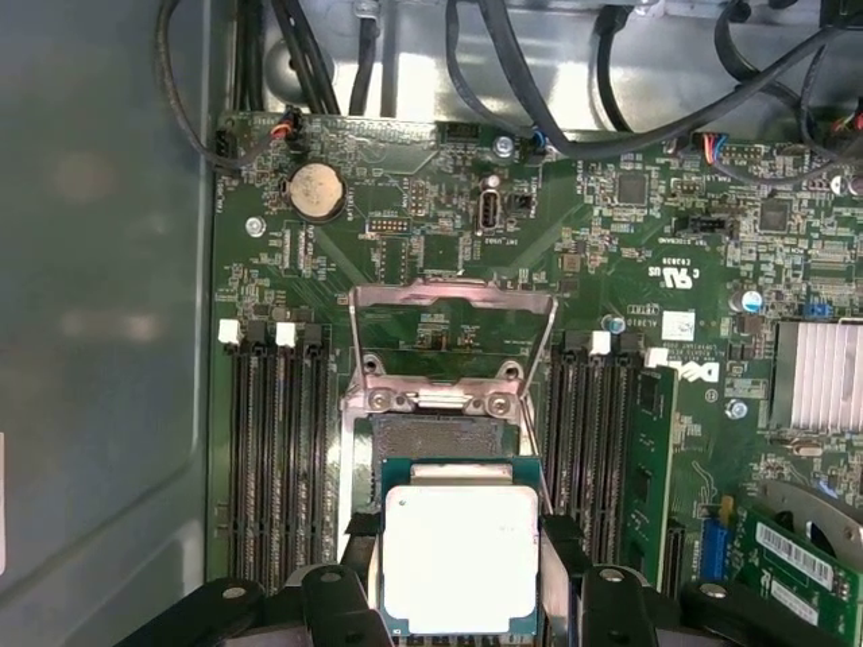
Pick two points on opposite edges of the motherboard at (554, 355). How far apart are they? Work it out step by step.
True size ≈ 23.8 cm
Endpoints: (211, 352), (822, 358)
Size in the image = √((822 - 211)² + (358 - 352)²) = 611 px
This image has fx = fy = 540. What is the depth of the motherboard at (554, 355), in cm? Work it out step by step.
Depth = focal length × true size / size in the image = 540 × 23.8 / 611 = 21.0 cm
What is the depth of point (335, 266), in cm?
21.0
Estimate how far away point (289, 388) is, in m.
0.210
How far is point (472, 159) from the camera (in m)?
0.210
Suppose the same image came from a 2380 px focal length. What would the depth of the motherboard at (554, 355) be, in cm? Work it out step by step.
Depth = focal length × true size / size in the image = 2380 × 23.8 / 611 = 92.7 cm
